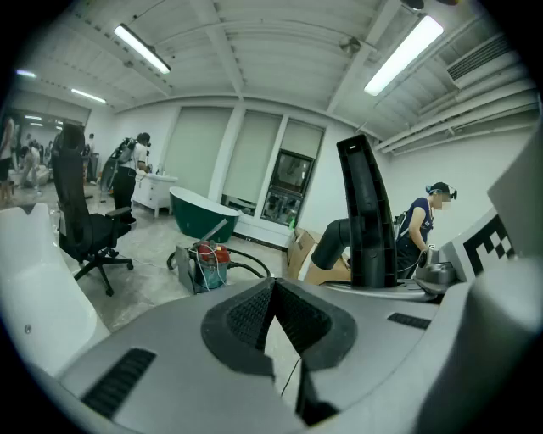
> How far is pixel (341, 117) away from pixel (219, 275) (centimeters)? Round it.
297 centimeters
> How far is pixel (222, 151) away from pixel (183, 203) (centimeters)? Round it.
122 centimeters
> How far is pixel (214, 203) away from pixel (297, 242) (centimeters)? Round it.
159 centimeters
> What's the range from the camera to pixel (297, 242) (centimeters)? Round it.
163 centimeters
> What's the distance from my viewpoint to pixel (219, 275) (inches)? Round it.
37 inches
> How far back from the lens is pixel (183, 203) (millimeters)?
1630 millimeters
